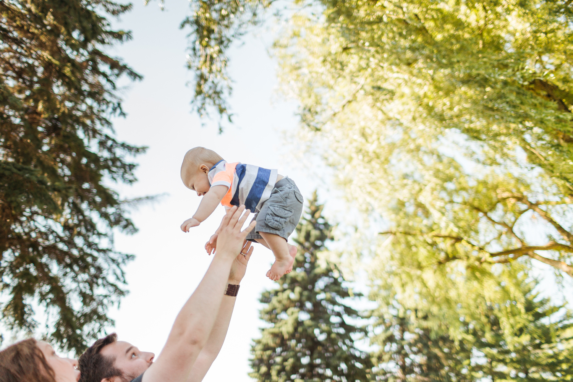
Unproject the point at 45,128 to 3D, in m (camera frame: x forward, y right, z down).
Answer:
(6.59, -4.40, -1.13)

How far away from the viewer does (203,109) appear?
5.54 m

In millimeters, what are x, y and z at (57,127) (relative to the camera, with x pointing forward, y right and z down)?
(6695, -4237, -1186)

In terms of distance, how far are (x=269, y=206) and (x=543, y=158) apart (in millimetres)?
5104

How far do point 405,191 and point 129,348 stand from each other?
683 centimetres

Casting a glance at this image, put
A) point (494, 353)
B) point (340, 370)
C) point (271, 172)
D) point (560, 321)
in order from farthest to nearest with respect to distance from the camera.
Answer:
point (494, 353), point (340, 370), point (560, 321), point (271, 172)

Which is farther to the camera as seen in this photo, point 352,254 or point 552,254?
point 352,254

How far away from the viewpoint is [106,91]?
7277mm

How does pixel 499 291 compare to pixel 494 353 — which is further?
pixel 494 353

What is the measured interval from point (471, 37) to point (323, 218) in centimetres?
1289

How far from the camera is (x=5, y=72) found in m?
6.22

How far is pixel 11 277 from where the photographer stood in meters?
6.29

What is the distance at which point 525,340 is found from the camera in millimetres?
17062

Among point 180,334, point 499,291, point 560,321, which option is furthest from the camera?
point 560,321

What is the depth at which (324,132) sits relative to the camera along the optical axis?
9.10 metres

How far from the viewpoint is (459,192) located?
7.65 metres

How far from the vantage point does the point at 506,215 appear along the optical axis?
7410mm

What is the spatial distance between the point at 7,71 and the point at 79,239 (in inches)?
129

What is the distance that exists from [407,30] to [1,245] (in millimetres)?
7599

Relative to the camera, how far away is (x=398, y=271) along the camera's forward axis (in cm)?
799

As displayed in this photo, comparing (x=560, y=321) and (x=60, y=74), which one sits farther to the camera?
(x=560, y=321)

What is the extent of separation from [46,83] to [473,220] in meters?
8.41

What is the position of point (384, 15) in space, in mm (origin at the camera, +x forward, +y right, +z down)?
(6059, 1637, -2950)
